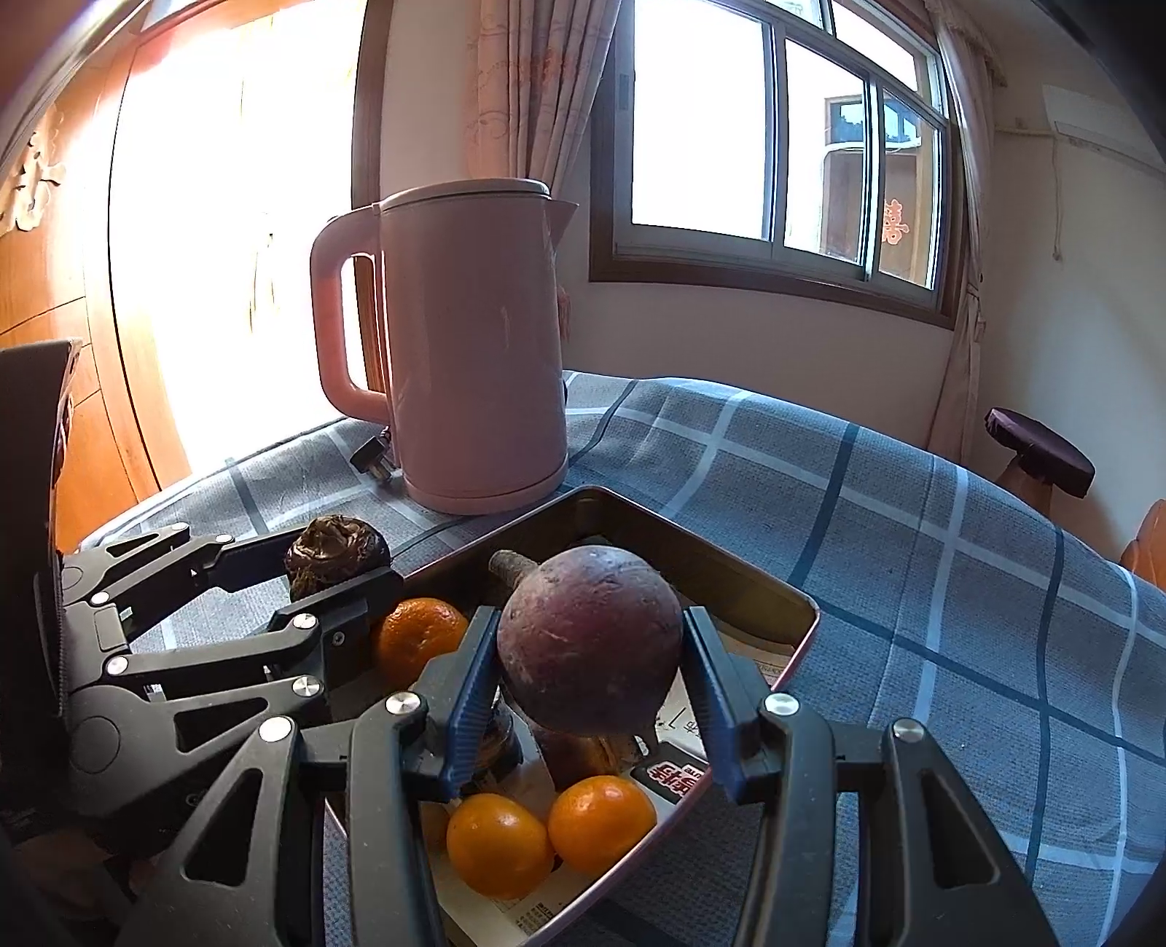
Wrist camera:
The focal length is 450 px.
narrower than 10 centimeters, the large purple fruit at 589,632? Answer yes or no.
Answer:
Yes
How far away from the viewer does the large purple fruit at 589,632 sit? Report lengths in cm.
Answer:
9.1 centimeters
